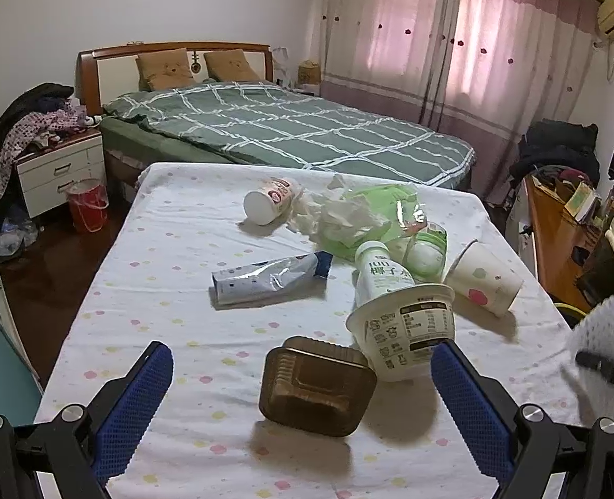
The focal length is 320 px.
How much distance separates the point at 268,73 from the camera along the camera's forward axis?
287.3cm

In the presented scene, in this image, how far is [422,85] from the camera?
270.3 cm

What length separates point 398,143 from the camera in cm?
168.0

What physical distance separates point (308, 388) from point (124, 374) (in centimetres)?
15.0

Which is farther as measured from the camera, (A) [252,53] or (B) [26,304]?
(A) [252,53]

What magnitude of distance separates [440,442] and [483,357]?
0.117 meters

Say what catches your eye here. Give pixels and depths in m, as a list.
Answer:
- table (176,322): 0.267 m
- printed label (411,325): 0.211 m
- brown foil tray (317,392): 0.183 m
- crushed toothpaste tube (270,278): 0.311 m

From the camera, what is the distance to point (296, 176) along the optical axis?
0.519 meters

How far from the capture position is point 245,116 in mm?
1735

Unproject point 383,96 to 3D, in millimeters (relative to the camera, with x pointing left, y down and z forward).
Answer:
(-794, -1583, 2981)

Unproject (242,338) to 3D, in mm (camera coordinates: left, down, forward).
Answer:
(55, 77, 265)

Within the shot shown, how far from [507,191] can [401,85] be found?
1465 mm

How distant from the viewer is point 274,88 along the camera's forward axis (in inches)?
101.79

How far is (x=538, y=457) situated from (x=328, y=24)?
3870mm

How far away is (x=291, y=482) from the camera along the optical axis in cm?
16.9

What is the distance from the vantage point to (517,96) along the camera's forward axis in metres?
2.214

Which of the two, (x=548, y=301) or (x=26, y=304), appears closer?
(x=548, y=301)

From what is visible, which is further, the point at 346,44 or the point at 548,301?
the point at 346,44
